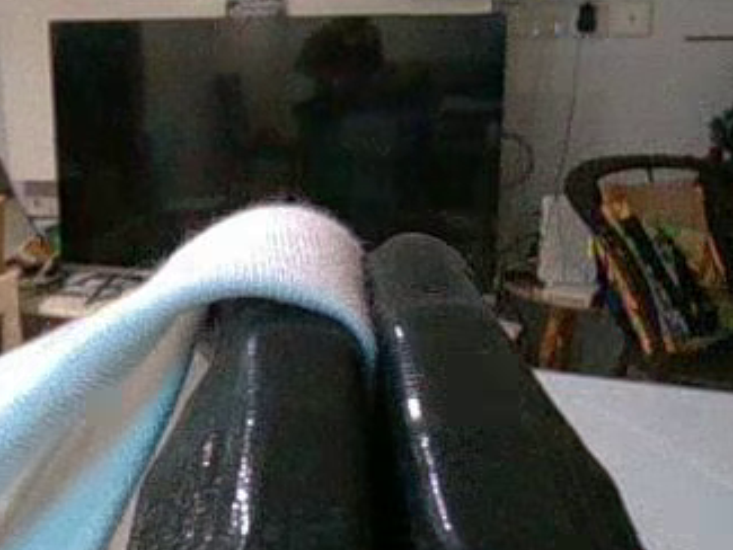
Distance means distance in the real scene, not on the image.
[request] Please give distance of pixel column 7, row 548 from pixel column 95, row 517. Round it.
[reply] Roughly 1 centimetre in a straight line.
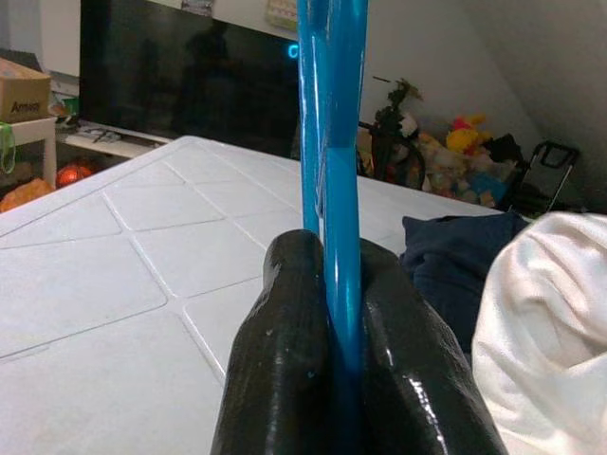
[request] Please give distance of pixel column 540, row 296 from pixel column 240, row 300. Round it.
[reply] Roughly 19 centimetres in a straight line.
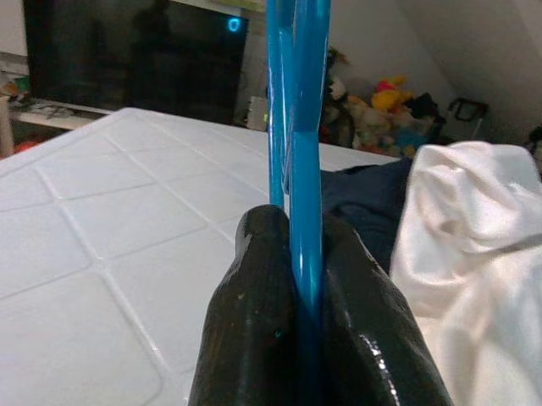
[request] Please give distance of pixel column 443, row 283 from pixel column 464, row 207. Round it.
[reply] Roughly 5 centimetres in a straight line.
